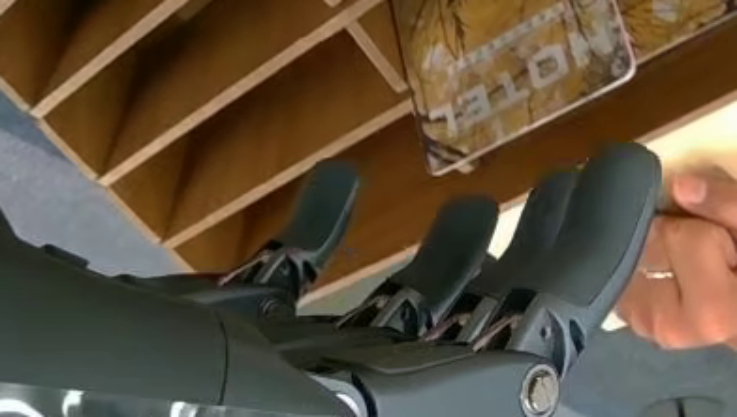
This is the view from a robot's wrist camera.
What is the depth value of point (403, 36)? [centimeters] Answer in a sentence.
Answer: The estimated depth of point (403, 36) from the camera is 19 centimeters.
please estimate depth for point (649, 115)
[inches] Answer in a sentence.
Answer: Point (649, 115) sits 7 inches from the camera.
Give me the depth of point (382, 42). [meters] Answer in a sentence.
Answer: The range from the camera to point (382, 42) is 0.19 meters.
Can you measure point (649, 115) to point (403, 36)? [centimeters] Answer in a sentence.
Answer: Taking depth into account, point (649, 115) and point (403, 36) are 6 centimeters apart.
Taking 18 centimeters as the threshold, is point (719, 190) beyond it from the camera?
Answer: yes
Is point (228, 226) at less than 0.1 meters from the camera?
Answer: no
